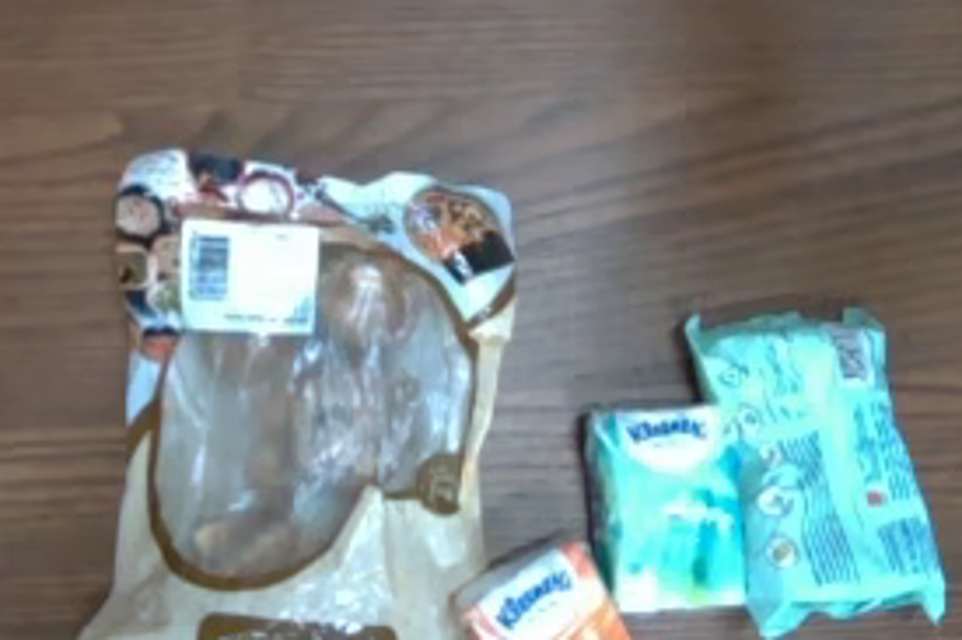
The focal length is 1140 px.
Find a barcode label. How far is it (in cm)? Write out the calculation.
Location: (246, 264)
Edges: (184, 275), (317, 281)
Size in pixels = √((317 - 184)² + (281 - 275)²) = 133 px
Real size ≈ 4.7 cm
Depth = focal length × real size / size in pixels = 1140 × 4.7 / 133 = 40.3 cm
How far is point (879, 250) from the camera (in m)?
0.46
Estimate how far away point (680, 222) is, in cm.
45.9
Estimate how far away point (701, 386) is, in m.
0.43
